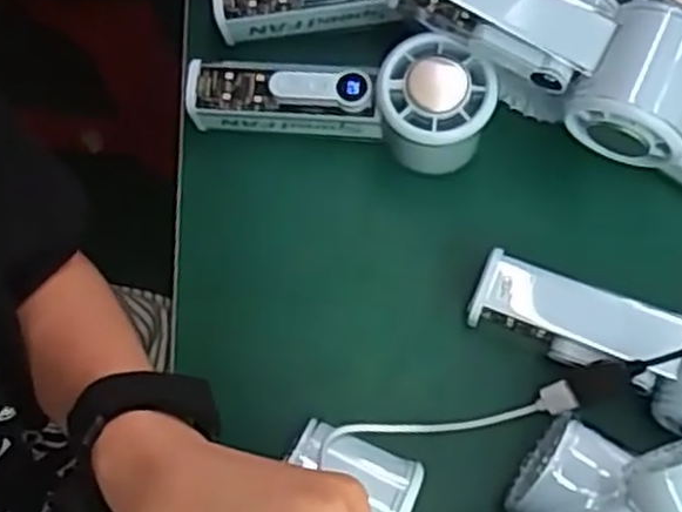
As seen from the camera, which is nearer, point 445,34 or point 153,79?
point 445,34

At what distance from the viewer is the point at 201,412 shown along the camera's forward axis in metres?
0.346

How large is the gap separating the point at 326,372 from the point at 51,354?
0.137 metres

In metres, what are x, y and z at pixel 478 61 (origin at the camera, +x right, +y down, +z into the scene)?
(0.065, -0.092, 0.411)

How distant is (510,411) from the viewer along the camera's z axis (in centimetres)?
43.3

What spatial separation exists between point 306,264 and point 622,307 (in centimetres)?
16.1

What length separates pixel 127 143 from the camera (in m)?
1.164

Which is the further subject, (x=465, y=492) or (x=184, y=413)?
(x=465, y=492)

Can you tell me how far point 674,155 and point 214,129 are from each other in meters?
0.229

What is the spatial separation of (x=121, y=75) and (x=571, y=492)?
36.04 inches

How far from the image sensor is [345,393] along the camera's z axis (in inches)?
17.66

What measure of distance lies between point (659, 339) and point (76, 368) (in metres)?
0.273

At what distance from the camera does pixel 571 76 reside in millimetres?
397

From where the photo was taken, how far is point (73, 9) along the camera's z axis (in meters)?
1.109

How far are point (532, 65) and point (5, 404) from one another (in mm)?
274

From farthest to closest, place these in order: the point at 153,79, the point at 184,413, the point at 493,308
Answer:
the point at 153,79, the point at 493,308, the point at 184,413

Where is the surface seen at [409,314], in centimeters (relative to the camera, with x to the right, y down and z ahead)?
(3.5, 3.0, 45.4)

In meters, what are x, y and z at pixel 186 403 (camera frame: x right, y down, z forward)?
(-0.061, 0.058, 0.345)

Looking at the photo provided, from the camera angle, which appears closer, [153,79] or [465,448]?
[465,448]

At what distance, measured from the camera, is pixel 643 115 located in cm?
38.0

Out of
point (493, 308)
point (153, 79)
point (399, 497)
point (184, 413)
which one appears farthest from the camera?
point (153, 79)

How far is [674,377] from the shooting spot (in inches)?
16.01

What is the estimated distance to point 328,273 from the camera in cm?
46.3
